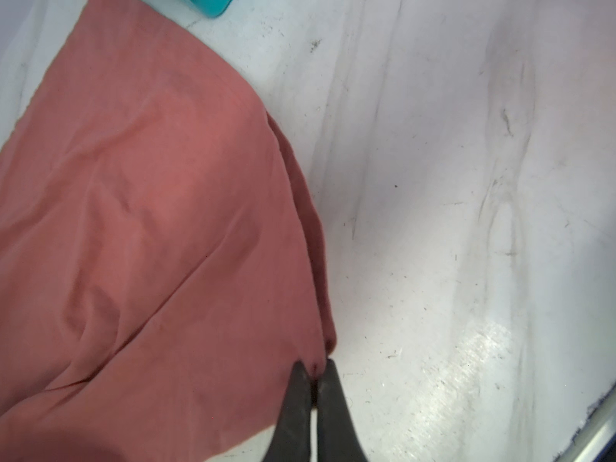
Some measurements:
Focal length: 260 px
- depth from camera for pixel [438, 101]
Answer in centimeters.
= 20
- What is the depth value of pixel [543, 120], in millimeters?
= 179
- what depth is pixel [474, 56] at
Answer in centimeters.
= 20
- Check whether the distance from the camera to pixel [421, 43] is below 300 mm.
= yep
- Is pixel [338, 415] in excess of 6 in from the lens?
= nope
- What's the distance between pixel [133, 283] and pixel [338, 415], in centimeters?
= 25
